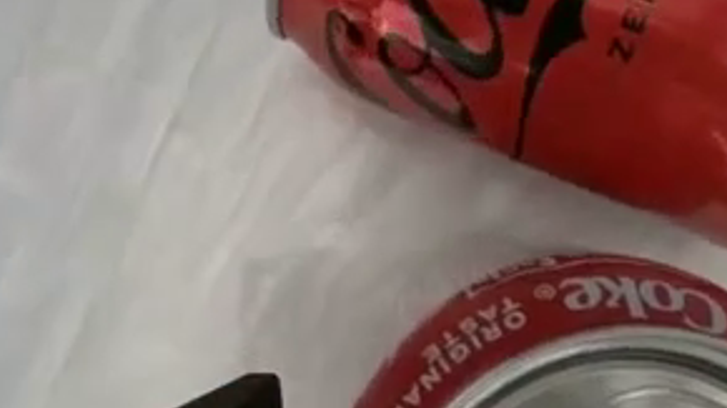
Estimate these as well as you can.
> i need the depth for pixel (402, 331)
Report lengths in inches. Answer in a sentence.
In camera coordinates, pixel (402, 331) has a depth of 7.8 inches.
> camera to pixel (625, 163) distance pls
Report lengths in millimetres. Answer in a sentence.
Pixel (625, 163) has a depth from the camera of 139 millimetres.
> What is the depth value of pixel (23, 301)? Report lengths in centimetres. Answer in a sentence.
The camera is separated from pixel (23, 301) by 20.3 centimetres.
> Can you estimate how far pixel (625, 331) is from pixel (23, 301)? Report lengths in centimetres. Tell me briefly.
Straight-line distance, pixel (23, 301) to pixel (625, 331): 15.6 centimetres.
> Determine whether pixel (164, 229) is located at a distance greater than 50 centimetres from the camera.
nope
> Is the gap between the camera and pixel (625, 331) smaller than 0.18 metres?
yep
